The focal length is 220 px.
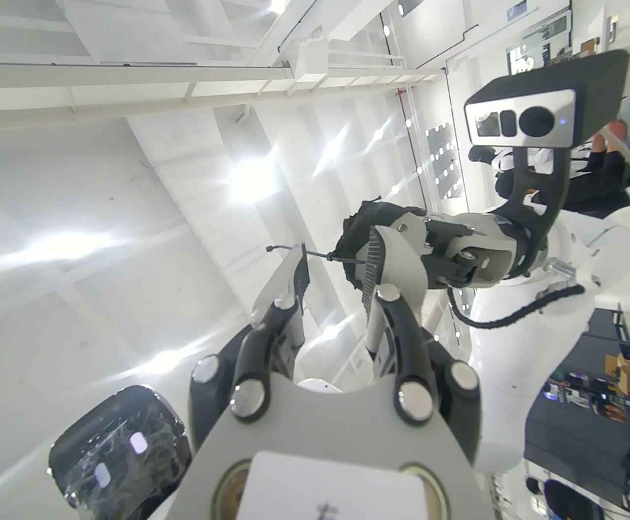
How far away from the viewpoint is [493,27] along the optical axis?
5123mm

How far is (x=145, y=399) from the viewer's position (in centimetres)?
44.6

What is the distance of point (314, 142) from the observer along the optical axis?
17.076 feet

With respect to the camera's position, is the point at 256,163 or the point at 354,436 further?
the point at 256,163

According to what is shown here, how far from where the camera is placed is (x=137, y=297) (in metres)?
3.676

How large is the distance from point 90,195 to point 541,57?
9.406 meters

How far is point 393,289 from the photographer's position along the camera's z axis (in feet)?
0.310

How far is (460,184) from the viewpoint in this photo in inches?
250.69

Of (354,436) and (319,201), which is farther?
(319,201)

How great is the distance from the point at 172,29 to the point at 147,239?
3.449 meters

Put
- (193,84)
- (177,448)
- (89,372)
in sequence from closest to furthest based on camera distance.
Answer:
(177,448) → (89,372) → (193,84)

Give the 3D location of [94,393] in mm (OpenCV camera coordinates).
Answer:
(-3324, 2088, 3033)

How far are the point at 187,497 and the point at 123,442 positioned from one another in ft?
1.889

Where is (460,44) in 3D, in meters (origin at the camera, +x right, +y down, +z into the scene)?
(3.196, -5.010, 5.544)

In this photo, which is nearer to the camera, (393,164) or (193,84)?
(193,84)

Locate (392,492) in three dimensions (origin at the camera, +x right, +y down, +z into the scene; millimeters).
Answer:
(12, 51, 45)

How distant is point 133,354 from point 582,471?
7.099 metres

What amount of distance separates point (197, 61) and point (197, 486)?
5.469m

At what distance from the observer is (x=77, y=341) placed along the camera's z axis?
3124mm

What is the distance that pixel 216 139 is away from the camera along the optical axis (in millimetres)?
4363

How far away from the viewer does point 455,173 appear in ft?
20.864

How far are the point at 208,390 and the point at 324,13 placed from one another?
19.883ft

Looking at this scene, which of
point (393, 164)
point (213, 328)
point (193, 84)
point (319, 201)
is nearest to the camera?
point (193, 84)
